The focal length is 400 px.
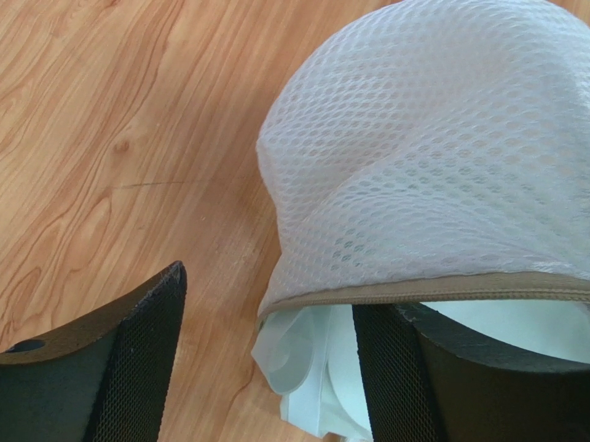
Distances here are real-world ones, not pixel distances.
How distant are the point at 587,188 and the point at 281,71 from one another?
19.3cm

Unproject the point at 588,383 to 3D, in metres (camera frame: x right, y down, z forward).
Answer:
(0.031, 0.017, 0.043)

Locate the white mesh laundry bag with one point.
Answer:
(462, 147)

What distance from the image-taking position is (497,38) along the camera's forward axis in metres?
0.132

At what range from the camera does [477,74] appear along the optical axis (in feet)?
0.431

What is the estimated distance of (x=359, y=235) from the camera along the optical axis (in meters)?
0.112

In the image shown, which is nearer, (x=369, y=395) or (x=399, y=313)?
(x=399, y=313)

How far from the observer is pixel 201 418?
20.6 cm

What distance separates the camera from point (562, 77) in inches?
4.69

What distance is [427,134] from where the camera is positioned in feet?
0.418

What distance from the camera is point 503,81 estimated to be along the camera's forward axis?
0.404 ft

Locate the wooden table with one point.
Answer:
[10,120]

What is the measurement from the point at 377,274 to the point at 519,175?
0.152ft

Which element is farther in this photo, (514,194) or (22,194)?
(22,194)

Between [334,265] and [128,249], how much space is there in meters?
0.145

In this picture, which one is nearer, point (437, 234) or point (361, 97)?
point (437, 234)

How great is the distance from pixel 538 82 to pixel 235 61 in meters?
0.181

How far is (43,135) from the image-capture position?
21.8cm

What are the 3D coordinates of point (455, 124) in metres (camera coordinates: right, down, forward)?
(0.048, -0.029, 0.123)
